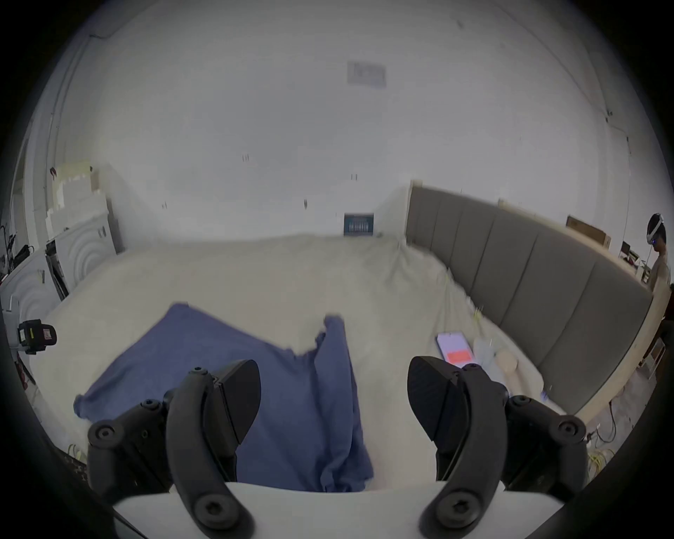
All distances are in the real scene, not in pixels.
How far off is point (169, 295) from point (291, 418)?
1.912 ft

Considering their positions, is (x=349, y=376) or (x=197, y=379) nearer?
(x=197, y=379)

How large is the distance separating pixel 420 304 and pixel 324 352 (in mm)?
310

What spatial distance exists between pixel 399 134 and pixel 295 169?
2.051 ft

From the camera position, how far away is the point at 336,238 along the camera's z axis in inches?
42.17

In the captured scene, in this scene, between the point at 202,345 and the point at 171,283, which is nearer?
the point at 202,345

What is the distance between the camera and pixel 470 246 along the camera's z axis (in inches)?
21.49

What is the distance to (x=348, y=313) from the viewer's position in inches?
20.05

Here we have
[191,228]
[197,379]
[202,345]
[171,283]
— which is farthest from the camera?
[191,228]

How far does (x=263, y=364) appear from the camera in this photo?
35.3cm

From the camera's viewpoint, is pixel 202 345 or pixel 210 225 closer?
pixel 202 345

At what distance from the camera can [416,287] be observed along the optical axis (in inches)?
23.56

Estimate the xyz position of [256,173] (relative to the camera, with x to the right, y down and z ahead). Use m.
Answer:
(-0.453, -0.539, 0.973)

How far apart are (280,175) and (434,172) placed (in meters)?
0.921

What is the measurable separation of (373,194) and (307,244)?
49.0 cm

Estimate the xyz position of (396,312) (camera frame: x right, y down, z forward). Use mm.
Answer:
(156, 112, 503)

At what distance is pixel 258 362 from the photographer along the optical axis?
0.357 meters

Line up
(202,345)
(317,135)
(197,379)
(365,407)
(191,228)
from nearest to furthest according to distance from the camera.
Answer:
(197,379)
(365,407)
(202,345)
(317,135)
(191,228)

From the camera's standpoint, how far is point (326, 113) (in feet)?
2.820

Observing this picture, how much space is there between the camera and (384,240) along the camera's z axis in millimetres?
1025

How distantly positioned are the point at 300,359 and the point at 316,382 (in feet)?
0.206

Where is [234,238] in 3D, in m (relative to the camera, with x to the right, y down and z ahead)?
(-0.635, -0.197, 1.118)

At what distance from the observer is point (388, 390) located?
31.8 centimetres
